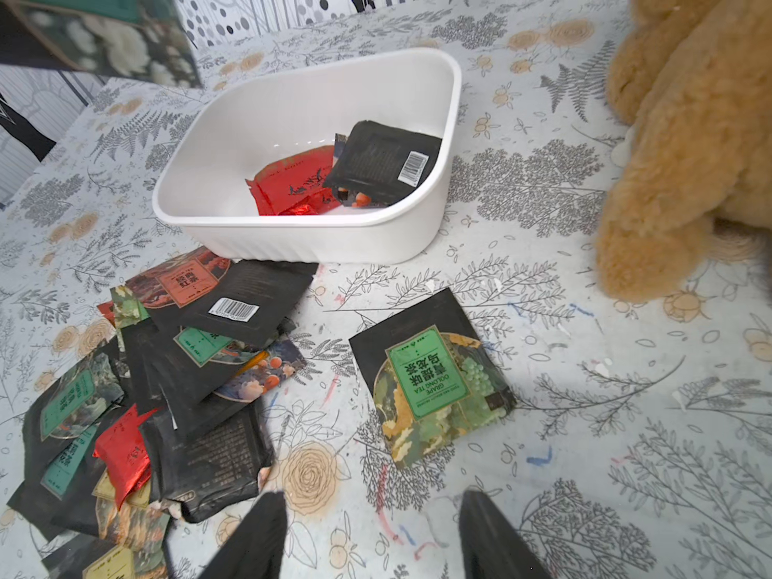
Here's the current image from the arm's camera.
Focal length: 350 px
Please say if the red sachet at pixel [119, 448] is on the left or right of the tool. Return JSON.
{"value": "left"}
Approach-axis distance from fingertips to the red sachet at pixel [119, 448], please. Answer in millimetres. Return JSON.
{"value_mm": 109}
